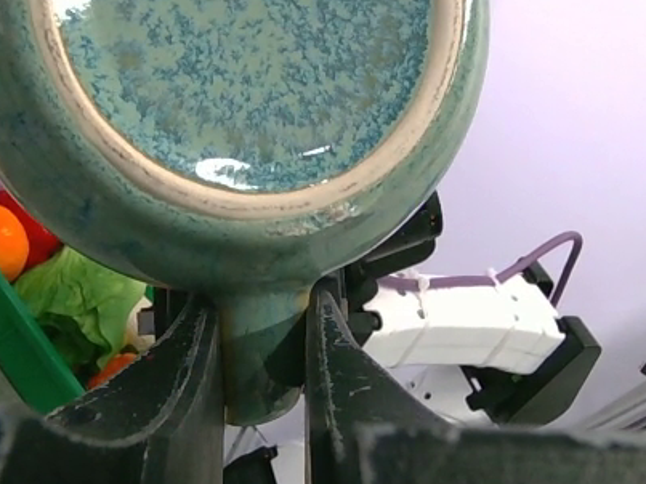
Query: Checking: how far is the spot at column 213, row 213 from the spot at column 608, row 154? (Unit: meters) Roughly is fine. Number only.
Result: 0.82
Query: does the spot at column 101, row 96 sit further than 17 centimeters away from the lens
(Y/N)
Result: N
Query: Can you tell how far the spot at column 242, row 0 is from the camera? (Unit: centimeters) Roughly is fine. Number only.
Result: 10
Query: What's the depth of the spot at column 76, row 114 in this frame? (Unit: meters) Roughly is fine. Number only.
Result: 0.10
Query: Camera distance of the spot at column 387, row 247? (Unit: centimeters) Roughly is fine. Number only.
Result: 33
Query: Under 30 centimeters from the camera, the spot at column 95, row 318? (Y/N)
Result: N
